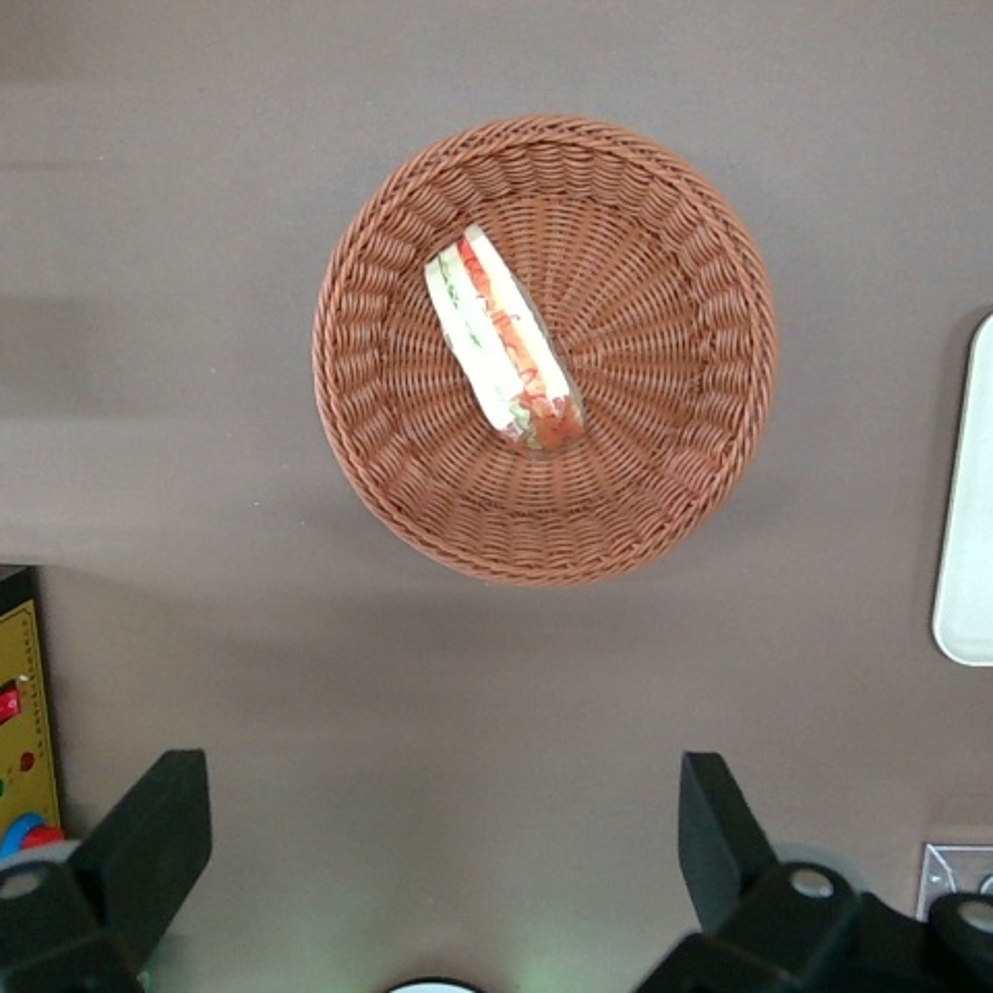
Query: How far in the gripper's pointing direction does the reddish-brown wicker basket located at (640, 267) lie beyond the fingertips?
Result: roughly 39.7 cm
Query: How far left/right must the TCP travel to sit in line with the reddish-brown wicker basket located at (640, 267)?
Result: 10.0 cm right
